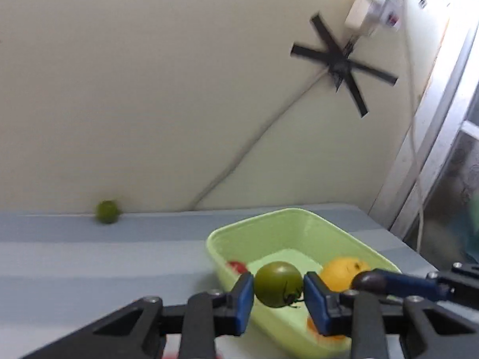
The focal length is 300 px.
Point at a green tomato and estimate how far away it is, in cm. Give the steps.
Pixel: (276, 280)
Edge pixels: (278, 261), (278, 307)
Apparent size = 307 − 261 = 46 px
True size ≈ 2.4 cm
Distance = focal length × true size / apparent size = 300 × 2.4 / 46 = 15.7 cm
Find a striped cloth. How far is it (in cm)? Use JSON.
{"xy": [37, 277], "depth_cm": 20.9}
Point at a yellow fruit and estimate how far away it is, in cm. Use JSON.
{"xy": [338, 273], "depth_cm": 28.2}
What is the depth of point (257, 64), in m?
0.345
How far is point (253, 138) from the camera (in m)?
0.407
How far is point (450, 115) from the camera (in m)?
0.528
